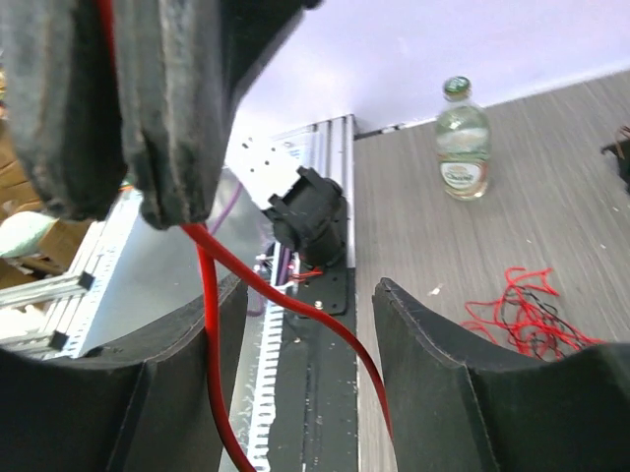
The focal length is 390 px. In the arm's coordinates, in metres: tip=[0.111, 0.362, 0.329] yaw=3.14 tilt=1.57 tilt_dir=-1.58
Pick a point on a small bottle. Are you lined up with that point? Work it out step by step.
Small bottle: at (463, 128)
Where the gripper would land if it went straight down: (418, 447)
Offset right in the picture ≈ 0.118 m
Offset up in the picture ≈ 0.299 m
Picture right, in the arm's axes = (cos(yaw), sin(yaw)) = (cos(3.14), sin(3.14)) = (-1.000, 0.002)
Picture up, in the arm's axes = (-sin(yaw), cos(yaw)) = (-0.002, -1.000)
Move = offset right × picture right + offset up × picture up = 0.118 × (-1.000, 0.002) + 0.299 × (-0.002, -1.000) = (-0.119, -0.299) m
Target = tip + move = (0.111, 0.362) + (-0.119, -0.299) = (-0.008, 0.063) m
Length of the move = √((-0.119)² + (-0.299)²) = 0.322 m
Lined up (within 0.02 m)? 0.322 ≥ 0.02, so no
